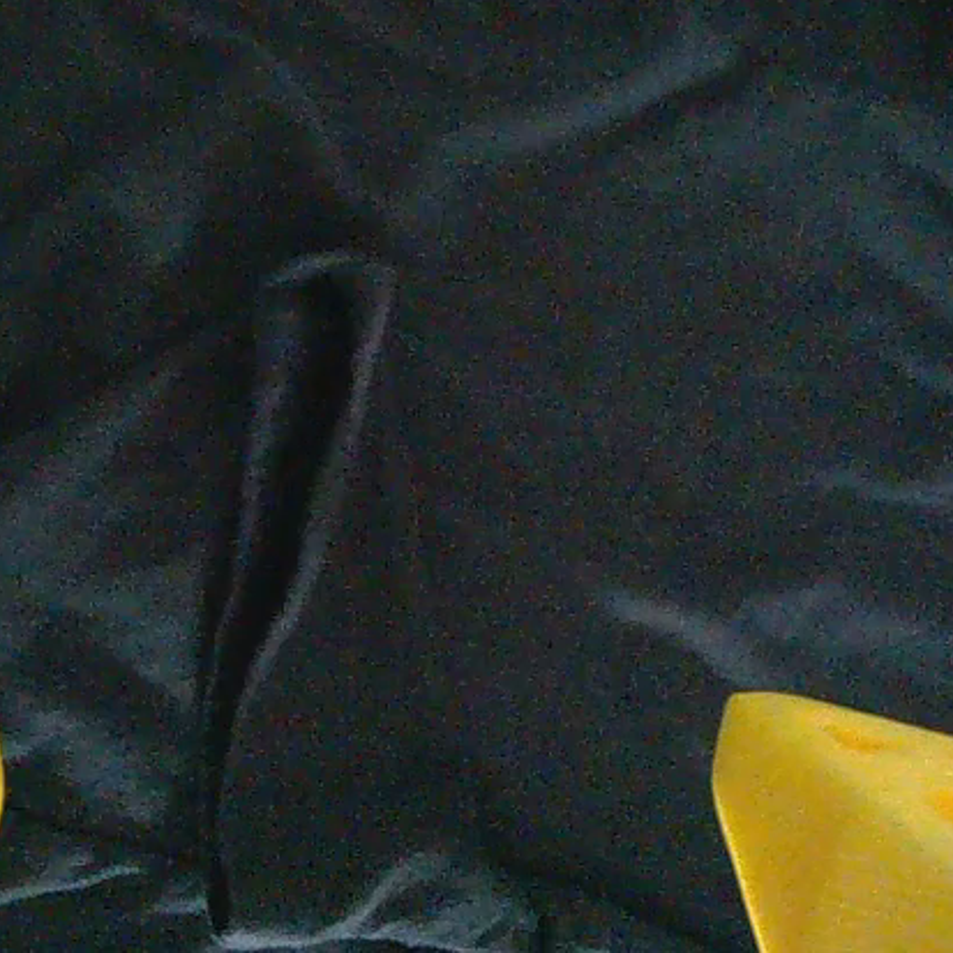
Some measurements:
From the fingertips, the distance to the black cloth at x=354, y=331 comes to 14.1 cm.
